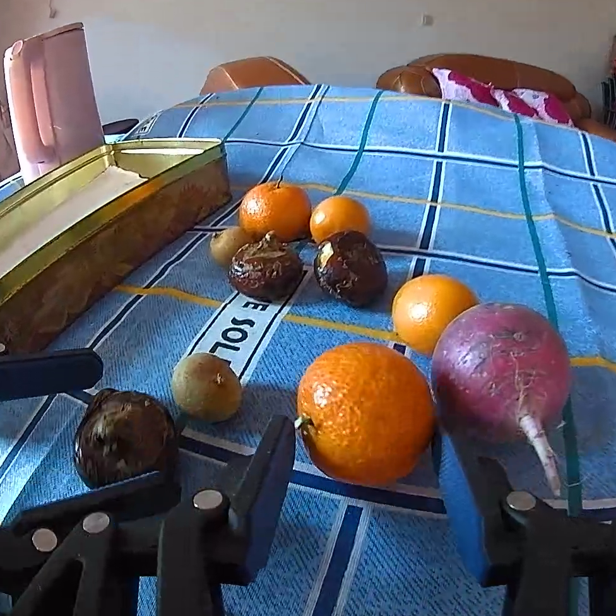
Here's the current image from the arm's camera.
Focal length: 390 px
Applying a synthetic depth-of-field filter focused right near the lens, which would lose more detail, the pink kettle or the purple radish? The pink kettle.
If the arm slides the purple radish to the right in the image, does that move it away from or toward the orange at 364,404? Away from.
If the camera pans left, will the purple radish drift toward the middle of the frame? No.
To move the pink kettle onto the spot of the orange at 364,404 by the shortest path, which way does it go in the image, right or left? Right.
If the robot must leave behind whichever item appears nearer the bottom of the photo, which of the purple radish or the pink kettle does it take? The pink kettle.
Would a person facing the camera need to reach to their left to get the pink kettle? No.
